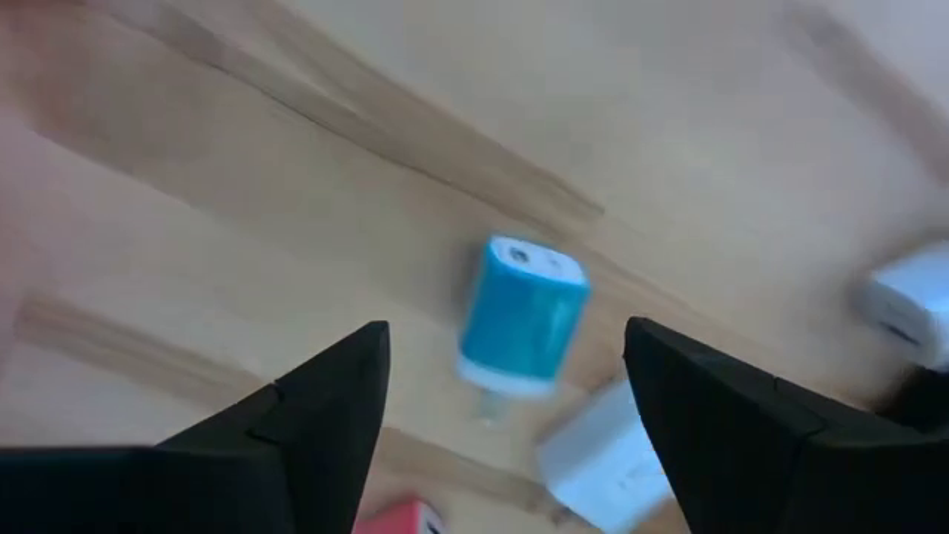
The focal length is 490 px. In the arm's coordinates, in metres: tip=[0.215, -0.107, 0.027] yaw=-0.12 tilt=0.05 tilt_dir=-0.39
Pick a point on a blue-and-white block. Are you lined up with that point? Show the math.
Blue-and-white block: pixel (518, 315)
Spot straight below the gripper: (506, 297)
Offset right in the picture: about 0.004 m
Offset up in the picture: about -0.006 m
Picture right, in the arm's axes = (cos(yaw), sin(yaw)) = (cos(-0.12), sin(-0.12)) = (0.993, -0.120)
Picture up, in the arm's axes = (-sin(yaw), cos(yaw)) = (0.120, 0.993)
Move = offset right * picture right + offset up * picture up = 0.004 * (0.993, -0.120) + (-0.006) * (0.120, 0.993) = (0.003, -0.006) m
Target = tip + move = (0.215, -0.107) + (0.003, -0.006) = (0.218, -0.113) m
Distance to move = sqrt(0.003^2 + (-0.006)^2) = 0.007 m
Lined up (within 0.02 m)? 0.007 < 0.02, so yes
